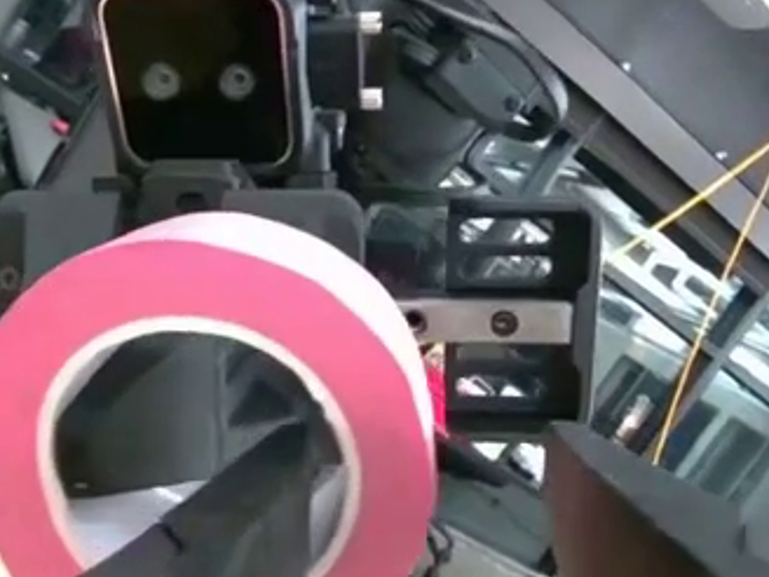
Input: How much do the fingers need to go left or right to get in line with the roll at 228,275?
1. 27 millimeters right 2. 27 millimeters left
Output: 2
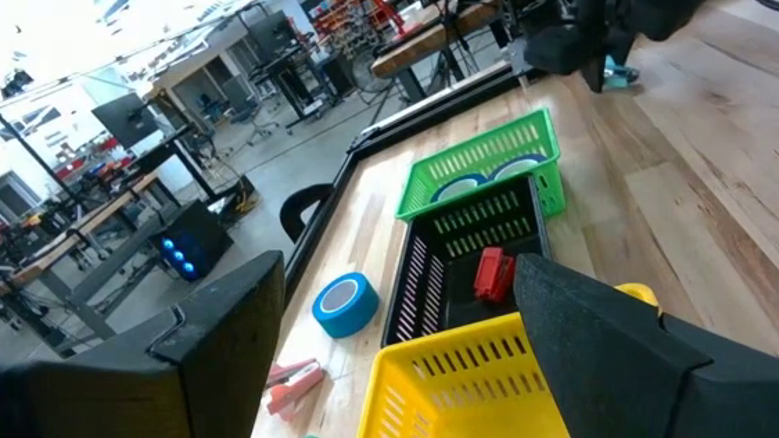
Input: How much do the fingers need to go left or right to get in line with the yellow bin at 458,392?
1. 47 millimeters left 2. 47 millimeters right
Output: 2
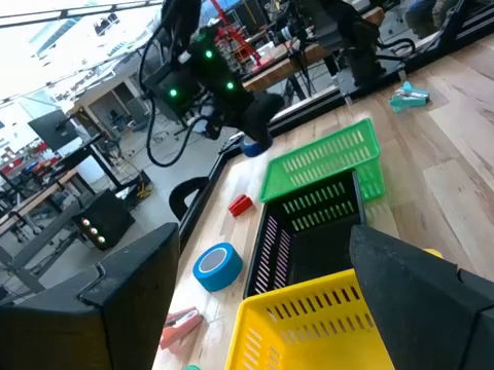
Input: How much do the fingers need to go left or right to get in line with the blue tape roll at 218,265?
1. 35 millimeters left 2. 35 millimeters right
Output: 1
